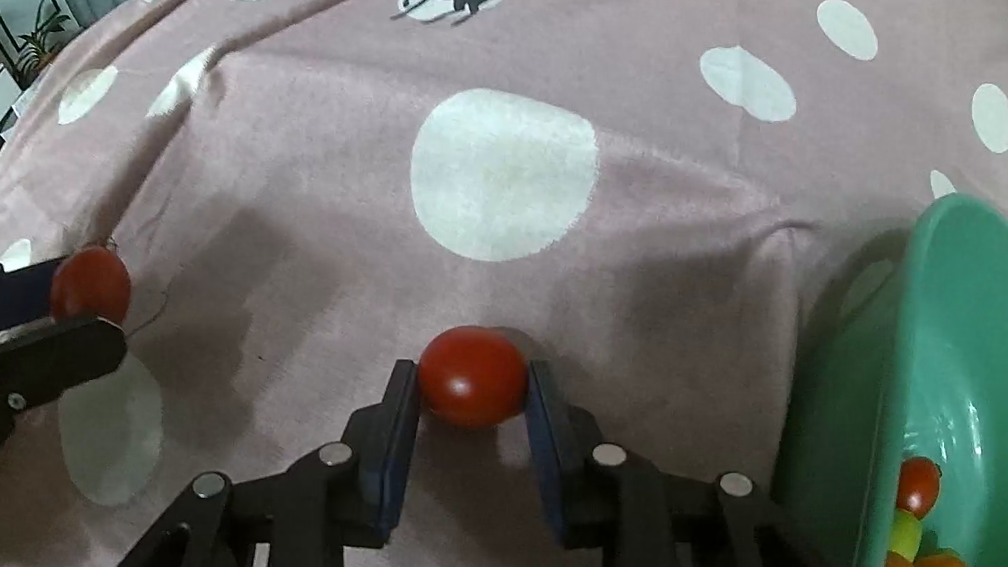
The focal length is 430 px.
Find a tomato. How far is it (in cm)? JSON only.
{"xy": [471, 369], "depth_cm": 10.6}
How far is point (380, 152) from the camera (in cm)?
16.0
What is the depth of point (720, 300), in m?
0.12
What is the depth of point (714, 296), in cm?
12.1
